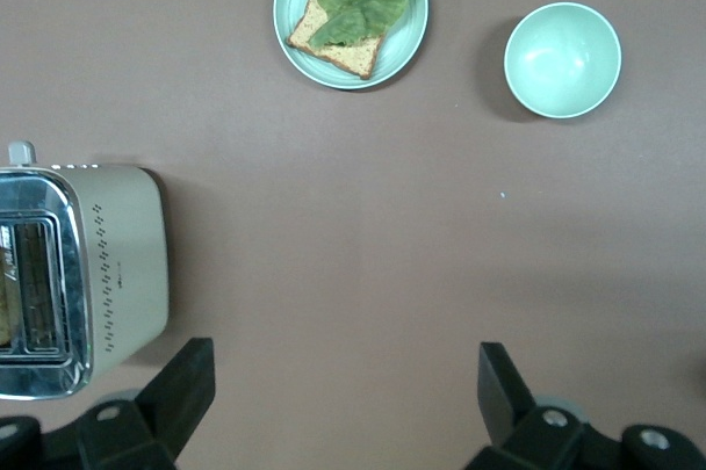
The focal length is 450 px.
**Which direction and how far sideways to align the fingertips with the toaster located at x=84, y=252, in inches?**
Left: 11.7 in

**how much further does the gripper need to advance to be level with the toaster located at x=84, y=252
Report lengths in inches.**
12.0 in

